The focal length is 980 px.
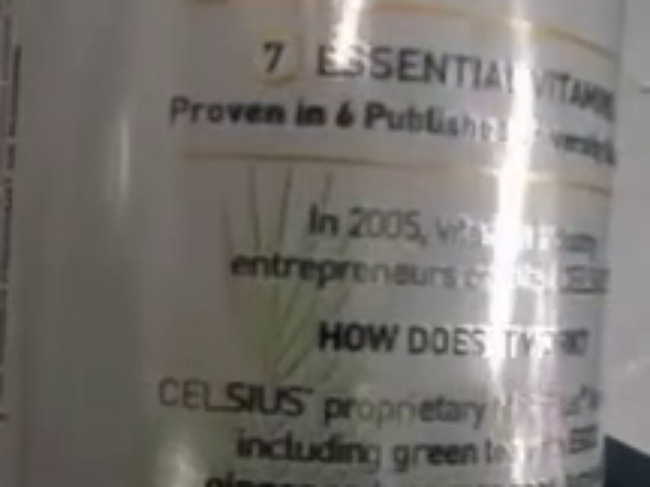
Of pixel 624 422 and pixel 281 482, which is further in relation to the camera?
pixel 624 422

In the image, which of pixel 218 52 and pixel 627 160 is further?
pixel 627 160

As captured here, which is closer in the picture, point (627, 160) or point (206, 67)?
point (206, 67)

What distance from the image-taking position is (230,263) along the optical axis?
0.209 feet

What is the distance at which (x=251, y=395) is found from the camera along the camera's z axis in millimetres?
64

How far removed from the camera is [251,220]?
0.06m

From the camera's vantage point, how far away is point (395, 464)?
0.07 meters

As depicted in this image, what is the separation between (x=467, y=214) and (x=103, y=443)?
0.03 meters

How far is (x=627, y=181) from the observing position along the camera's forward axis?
1.224 feet

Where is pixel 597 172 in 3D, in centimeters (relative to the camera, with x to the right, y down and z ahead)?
(2.0, -0.5, 7.7)

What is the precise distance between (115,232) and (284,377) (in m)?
0.01

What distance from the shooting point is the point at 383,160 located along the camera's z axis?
6.5 cm

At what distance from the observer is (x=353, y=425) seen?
65 mm

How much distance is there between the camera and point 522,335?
2.77 inches

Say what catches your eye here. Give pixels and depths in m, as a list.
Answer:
- silvery soda can (314, 275): 0.064 m

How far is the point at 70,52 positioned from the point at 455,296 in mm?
31

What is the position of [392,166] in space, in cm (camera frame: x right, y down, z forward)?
(0.4, -0.5, 6.6)
